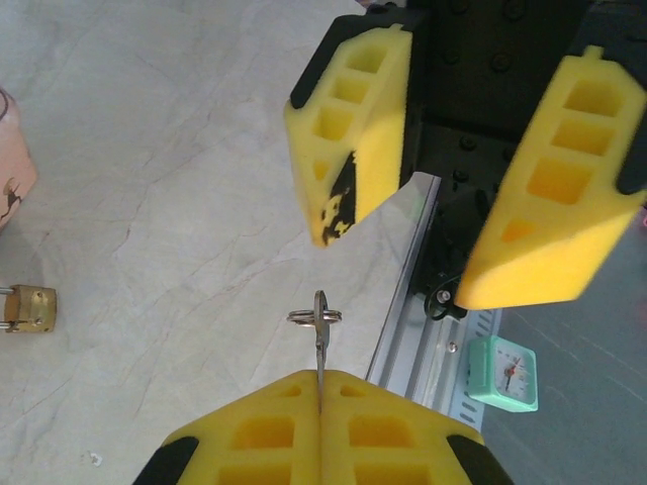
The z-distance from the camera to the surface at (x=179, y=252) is 32.6 cm.
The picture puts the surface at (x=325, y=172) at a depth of 9.9 cm.
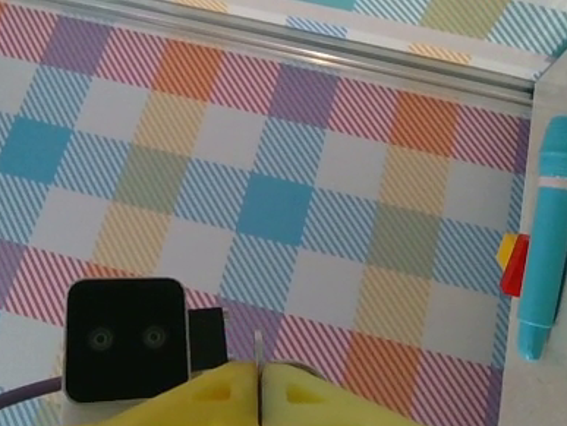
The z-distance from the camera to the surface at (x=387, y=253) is 76.9 cm.
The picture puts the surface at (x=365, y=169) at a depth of 80.1 cm.
